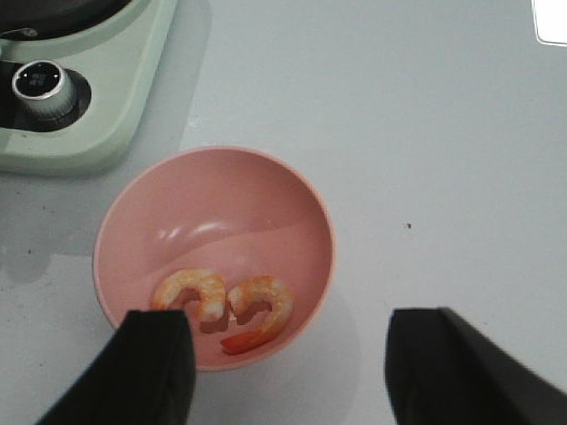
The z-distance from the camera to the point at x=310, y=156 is 39 cm.
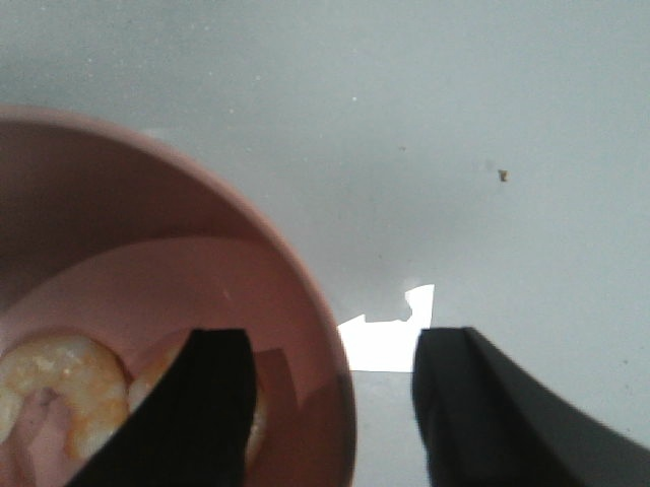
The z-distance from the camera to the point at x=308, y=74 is 16 cm.
